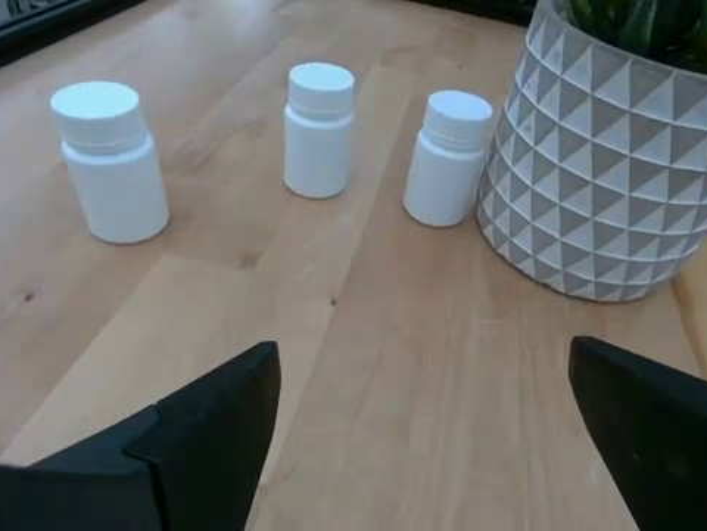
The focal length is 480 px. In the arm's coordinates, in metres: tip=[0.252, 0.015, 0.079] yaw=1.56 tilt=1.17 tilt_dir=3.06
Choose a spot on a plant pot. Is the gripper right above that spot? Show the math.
Plant pot: pixel (634, 142)
Spot straight below the gripper: (364, 505)
Gap right in the image ≈ 0.098 m
Gap up in the image ≈ 0.117 m
Image right, in the arm's axes = (cos(yaw), sin(yaw)) = (cos(1.56), sin(1.56)) = (0.011, 1.000)
Image up, in the arm's axes = (-sin(yaw), cos(yaw)) = (-1.000, 0.011)
Move = gap right · image right + gap up · image up = 0.098 · (0.011, 1.000) + 0.117 · (-1.000, 0.011) = (-0.116, 0.099) m
Target = tip + move = (0.252, 0.015) + (-0.116, 0.099) = (0.136, 0.114) m
Length of the move = √((-0.116)² + 0.099²) = 0.153 m
Lined up (within 0.02 m)? 0.153 ≥ 0.02, so no
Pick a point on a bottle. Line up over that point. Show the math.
Bottle: pixel (106, 146)
Spot straight below the gripper: (364, 505)
Gap right in the image ≈ -0.126 m
Gap up in the image ≈ 0.123 m
Image right, in the arm's axes = (cos(yaw), sin(yaw)) = (cos(1.56), sin(1.56)) = (0.011, 1.000)
Image up, in the arm's axes = (-sin(yaw), cos(yaw)) = (-1.000, 0.011)
Move = gap right · image right + gap up · image up = -0.126 · (0.011, 1.000) + 0.123 · (-1.000, 0.011) = (-0.124, -0.125) m
Target = tip + move = (0.252, 0.015) + (-0.124, -0.125) = (0.128, -0.110) m
Length of the move = √((-0.124)² + (-0.125)²) = 0.176 m
Lined up before moving (within 0.02 m)? 0.176 ≥ 0.02, so no
